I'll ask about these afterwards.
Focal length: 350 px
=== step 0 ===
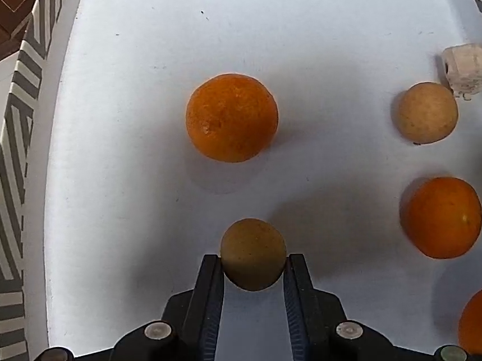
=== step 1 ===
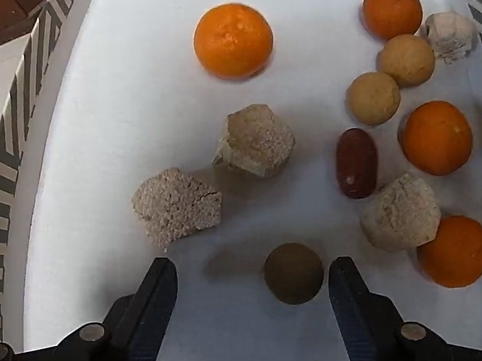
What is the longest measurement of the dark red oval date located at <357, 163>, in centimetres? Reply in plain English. At its longest, the dark red oval date located at <357, 163> measures roughly 2.8 centimeters.
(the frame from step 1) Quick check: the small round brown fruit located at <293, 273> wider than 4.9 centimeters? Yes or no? No
